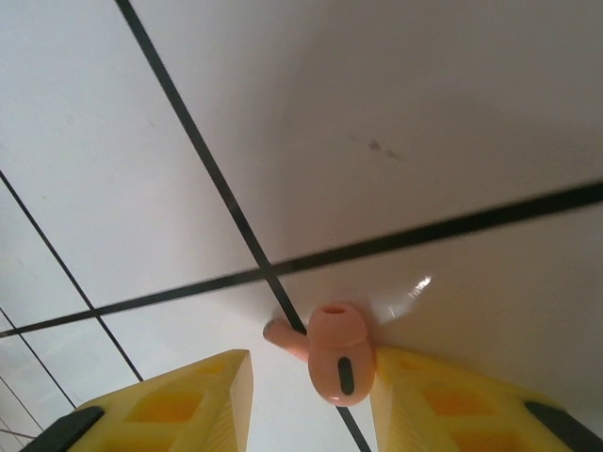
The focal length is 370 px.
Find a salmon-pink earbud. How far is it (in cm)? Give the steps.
Position in the image: (334, 356)
Edges: (309, 367), (362, 315)
Apparent span = √((362 − 309)² + (367 − 315)²) = 74 px
Physical span ≈ 1.8 cm
Distance from the camera = focal length × physical span ÷ apparent span = 370 × 1.8 ÷ 74 = 9.0 cm
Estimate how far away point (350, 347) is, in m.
0.084
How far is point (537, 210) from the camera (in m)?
0.061
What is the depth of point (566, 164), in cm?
5.6
